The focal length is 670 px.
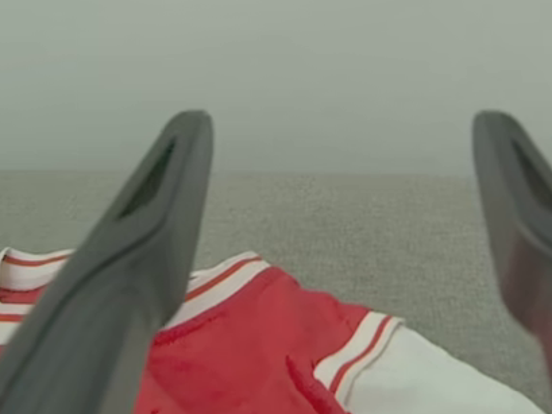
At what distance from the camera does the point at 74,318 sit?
7.7 cm

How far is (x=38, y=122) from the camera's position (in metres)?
0.702

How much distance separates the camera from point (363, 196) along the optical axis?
43.8 cm

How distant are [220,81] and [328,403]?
0.453 m

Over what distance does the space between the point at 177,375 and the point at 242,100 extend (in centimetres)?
38.9

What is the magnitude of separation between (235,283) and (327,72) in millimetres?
330

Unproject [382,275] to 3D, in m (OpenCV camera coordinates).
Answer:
(0.057, 0.035, 0.356)

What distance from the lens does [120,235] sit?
8.7 cm

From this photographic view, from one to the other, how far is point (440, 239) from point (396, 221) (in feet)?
0.104

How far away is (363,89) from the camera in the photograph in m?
0.618

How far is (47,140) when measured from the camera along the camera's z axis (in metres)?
0.713

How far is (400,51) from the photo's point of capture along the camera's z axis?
591mm

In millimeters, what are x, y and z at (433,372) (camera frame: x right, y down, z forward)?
(65, 67, 278)

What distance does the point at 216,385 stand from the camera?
290 mm

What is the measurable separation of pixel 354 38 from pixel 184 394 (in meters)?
0.399

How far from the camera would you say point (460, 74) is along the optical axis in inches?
23.30

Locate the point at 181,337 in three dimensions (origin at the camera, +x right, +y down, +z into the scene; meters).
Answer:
(-0.042, 0.058, 0.320)
